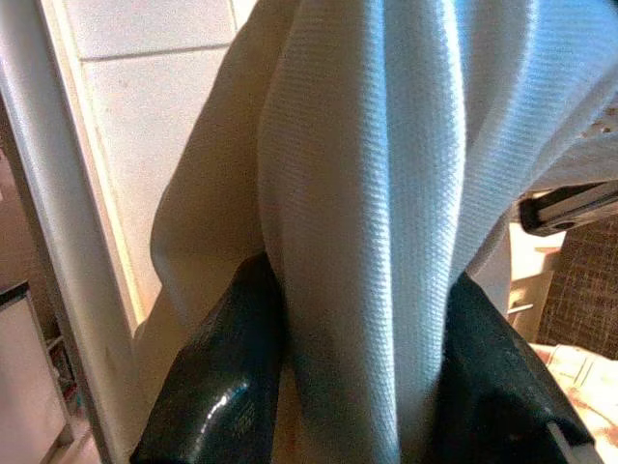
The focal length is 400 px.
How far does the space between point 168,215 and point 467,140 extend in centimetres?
7.4

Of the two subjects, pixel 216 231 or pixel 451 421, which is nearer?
pixel 451 421

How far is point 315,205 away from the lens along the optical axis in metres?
0.061

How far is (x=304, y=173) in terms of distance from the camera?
6.2 cm

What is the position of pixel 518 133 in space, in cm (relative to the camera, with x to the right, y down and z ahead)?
(3.3, -1.5, 6.2)

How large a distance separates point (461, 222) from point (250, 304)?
39mm

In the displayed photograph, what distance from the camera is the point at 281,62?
6.3 cm

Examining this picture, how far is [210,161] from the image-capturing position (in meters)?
0.090

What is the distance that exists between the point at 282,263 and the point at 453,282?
1.21 inches

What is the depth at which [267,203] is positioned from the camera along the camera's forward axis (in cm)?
7.2

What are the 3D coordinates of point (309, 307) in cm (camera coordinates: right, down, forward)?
(0.0, 1.3, 6.6)

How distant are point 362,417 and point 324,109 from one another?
4.8 cm

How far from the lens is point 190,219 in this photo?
9.9 centimetres

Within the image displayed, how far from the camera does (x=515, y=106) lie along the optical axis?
60 millimetres

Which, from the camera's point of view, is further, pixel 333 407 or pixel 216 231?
pixel 216 231

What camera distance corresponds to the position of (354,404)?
6.3 cm

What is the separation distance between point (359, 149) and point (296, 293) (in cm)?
2.8

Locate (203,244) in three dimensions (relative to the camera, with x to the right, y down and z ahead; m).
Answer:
(-0.028, 0.003, 0.100)

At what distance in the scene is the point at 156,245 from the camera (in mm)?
108

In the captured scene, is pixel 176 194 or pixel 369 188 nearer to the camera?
pixel 369 188

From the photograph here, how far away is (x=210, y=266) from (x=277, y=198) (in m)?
0.040
